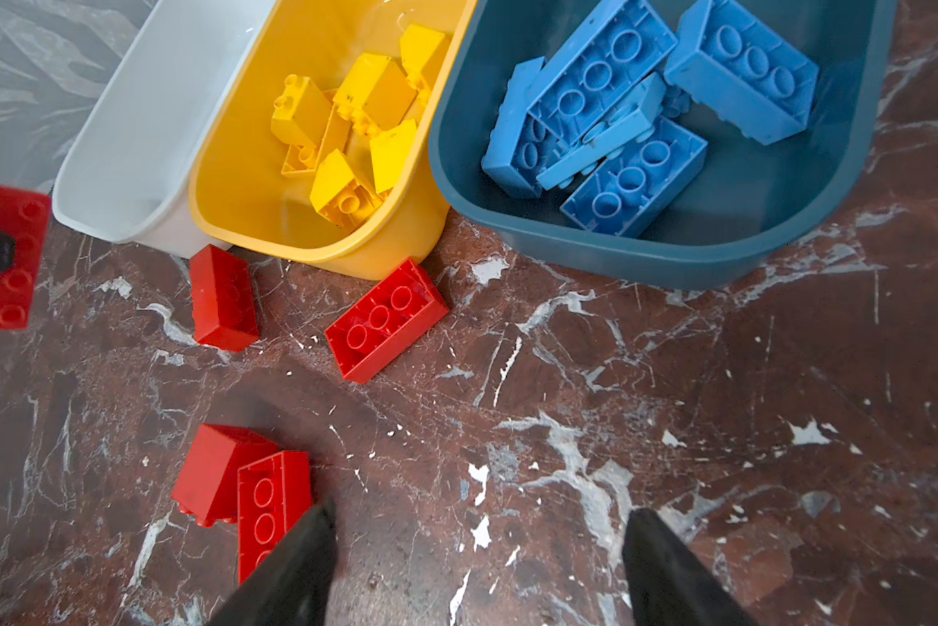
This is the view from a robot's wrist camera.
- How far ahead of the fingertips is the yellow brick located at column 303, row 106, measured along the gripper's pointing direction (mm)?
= 239
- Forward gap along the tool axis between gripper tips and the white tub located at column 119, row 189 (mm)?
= 305
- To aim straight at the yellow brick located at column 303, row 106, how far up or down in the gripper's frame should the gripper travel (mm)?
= up by 54
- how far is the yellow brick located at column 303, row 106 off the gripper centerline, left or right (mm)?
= left by 106
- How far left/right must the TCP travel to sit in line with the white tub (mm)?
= left by 297
